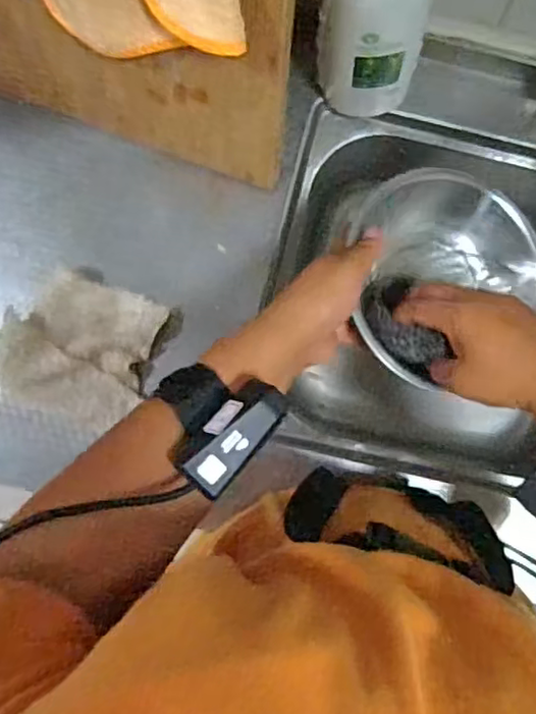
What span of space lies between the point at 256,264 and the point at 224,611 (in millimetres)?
433

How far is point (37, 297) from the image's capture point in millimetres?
640

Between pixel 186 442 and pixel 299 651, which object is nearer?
pixel 299 651

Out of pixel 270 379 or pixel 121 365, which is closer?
pixel 270 379

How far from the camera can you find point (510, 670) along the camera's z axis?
27.7 cm

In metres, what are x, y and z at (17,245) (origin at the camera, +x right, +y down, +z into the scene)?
(-0.239, -0.112, 0.677)

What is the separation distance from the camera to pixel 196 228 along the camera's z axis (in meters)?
0.66

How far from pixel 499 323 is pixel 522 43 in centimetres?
38.0

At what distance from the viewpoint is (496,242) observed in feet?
1.78

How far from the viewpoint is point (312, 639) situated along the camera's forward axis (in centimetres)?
26.4

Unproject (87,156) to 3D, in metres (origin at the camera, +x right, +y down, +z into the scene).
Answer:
(-0.177, -0.203, 0.674)

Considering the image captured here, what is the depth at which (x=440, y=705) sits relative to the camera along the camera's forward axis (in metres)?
0.25

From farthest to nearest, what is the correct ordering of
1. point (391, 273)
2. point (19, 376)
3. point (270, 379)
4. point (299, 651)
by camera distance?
point (19, 376), point (391, 273), point (270, 379), point (299, 651)

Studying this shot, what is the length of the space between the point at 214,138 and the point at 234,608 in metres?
0.46

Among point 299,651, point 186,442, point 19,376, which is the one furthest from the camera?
point 19,376

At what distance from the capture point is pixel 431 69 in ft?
2.14

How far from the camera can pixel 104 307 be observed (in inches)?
25.70

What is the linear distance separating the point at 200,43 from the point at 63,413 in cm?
35.4

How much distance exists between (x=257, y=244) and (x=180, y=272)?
0.262ft

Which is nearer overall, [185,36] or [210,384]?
[210,384]

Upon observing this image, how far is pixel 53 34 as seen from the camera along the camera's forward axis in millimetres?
577

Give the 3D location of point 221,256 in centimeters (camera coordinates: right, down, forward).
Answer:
(-4.3, -10.3, 65.8)

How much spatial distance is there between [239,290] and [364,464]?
212 millimetres
